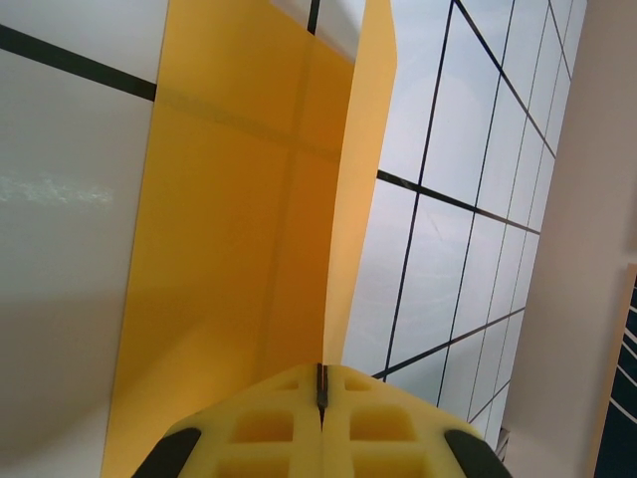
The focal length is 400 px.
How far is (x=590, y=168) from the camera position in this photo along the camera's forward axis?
538 mm

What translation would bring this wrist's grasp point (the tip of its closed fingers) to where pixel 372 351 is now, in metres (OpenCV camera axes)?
(0.027, 0.021, 0.103)

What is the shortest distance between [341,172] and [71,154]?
0.093 m

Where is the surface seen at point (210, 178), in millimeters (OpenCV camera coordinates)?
(-28, -17, 106)

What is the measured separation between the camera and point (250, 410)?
0.231 feet

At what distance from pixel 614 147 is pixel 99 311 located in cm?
64.4

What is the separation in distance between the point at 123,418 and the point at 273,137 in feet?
0.285

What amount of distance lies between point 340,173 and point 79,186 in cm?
9.1

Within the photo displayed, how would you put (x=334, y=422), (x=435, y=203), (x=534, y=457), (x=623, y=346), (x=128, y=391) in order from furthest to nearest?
(x=534, y=457), (x=623, y=346), (x=435, y=203), (x=128, y=391), (x=334, y=422)

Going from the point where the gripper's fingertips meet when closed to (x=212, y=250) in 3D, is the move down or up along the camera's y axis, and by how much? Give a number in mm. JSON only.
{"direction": "up", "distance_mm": 32}

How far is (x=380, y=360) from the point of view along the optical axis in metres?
0.206

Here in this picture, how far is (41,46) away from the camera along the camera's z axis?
7.2 centimetres

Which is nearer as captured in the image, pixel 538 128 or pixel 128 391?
pixel 128 391

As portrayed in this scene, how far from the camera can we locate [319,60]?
131 mm

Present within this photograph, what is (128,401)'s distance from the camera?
0.098 m

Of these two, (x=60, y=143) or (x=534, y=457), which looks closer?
(x=60, y=143)

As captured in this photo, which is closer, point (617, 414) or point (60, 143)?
point (60, 143)

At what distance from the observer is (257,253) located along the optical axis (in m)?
0.124

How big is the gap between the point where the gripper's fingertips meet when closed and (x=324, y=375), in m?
0.012

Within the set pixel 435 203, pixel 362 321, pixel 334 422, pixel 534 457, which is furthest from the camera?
pixel 534 457

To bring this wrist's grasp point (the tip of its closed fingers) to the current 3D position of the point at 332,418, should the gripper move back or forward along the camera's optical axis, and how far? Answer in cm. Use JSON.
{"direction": "back", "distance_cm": 2.7}

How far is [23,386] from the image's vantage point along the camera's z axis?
0.079 meters

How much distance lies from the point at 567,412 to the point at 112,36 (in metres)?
0.677

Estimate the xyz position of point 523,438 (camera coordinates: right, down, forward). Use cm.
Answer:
(30.7, 29.3, 58.0)

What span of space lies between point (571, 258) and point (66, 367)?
2.033 feet

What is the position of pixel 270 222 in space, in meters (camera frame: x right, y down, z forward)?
(-0.015, -0.006, 0.126)

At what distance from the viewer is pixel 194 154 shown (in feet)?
0.331
